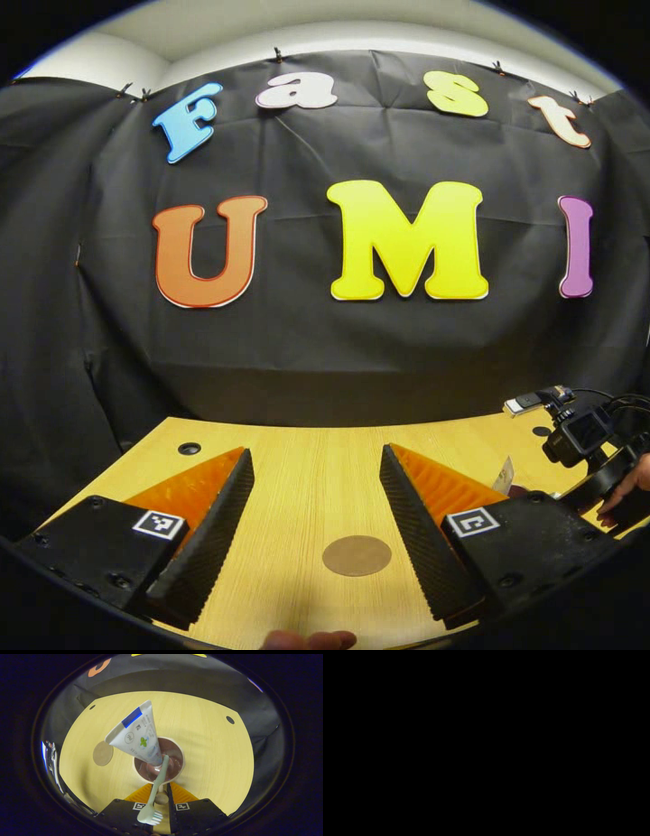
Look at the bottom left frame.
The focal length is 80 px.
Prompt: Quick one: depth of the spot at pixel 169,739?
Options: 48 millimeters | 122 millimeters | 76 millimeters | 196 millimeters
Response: 122 millimeters

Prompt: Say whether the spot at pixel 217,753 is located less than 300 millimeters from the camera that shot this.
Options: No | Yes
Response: Yes

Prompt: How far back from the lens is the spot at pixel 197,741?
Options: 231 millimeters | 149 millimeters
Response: 231 millimeters

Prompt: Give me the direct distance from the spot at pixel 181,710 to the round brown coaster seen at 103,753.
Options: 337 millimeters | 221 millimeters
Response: 337 millimeters

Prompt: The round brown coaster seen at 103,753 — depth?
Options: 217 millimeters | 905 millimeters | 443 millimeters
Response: 217 millimeters

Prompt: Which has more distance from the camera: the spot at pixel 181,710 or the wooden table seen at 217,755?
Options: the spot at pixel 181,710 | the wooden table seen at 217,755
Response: the spot at pixel 181,710

